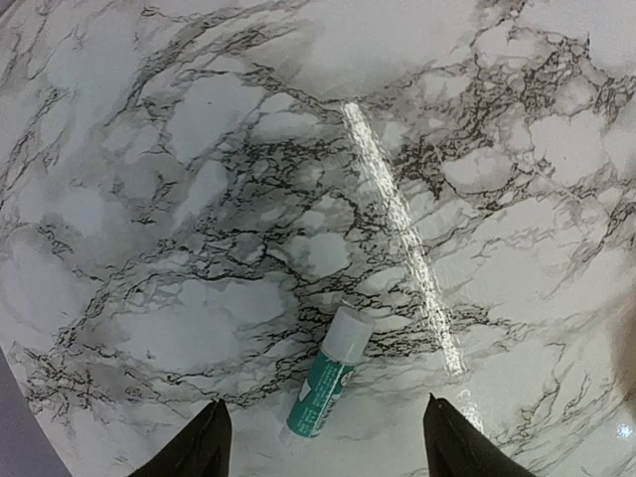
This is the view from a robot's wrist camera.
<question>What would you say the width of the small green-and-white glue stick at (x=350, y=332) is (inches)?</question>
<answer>0.7</answer>
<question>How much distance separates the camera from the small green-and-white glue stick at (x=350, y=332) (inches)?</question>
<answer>5.9</answer>
